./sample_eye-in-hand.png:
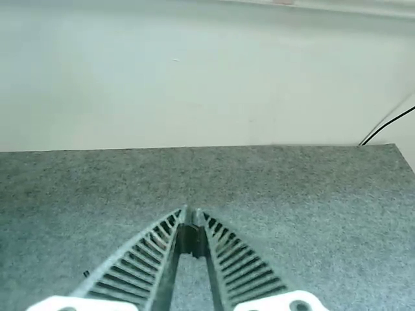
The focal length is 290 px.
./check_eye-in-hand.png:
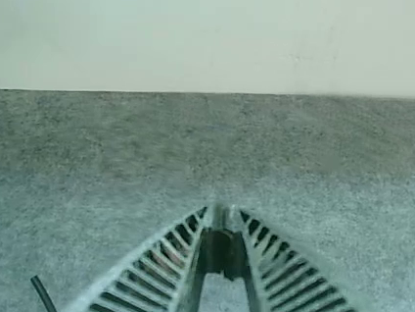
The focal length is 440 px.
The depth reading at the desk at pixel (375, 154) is 0.41 meters.
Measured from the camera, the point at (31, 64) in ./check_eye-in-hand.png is 0.40 meters away.
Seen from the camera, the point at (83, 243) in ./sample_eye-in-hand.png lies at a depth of 0.34 meters.
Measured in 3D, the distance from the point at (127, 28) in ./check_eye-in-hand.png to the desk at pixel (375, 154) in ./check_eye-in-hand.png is 0.25 meters.
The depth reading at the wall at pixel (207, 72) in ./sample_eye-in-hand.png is 0.34 meters.
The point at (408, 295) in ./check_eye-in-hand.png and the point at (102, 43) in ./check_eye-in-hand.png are 0.32 meters apart.
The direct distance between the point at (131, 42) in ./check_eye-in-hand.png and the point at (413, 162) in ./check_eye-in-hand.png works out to 0.28 meters.
